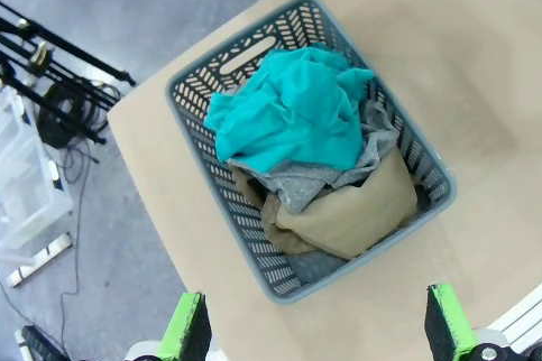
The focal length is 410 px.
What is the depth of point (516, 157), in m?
0.494
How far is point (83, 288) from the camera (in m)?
1.500
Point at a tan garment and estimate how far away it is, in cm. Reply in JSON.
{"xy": [347, 220], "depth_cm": 41.9}
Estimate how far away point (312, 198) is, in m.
0.429
